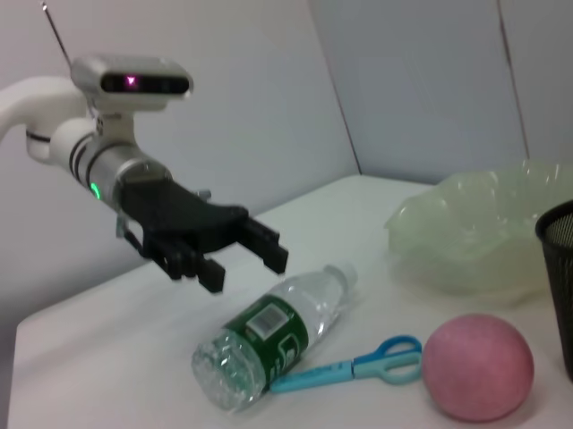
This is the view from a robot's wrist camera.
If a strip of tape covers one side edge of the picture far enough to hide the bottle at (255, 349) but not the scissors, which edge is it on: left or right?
Left
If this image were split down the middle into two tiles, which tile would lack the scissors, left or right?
Left
